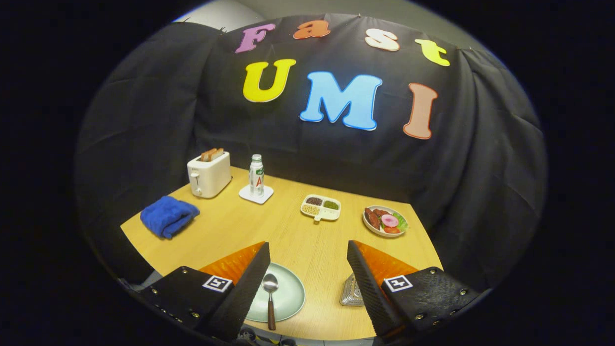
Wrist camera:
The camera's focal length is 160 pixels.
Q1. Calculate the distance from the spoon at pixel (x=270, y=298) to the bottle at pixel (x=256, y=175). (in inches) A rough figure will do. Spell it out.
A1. Twenty-one inches.

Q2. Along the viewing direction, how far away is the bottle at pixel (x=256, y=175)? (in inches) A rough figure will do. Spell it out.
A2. Twenty-six inches.

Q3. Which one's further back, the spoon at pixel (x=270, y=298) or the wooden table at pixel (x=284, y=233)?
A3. The wooden table.

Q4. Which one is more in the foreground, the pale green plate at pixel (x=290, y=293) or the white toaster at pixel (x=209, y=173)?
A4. The pale green plate.

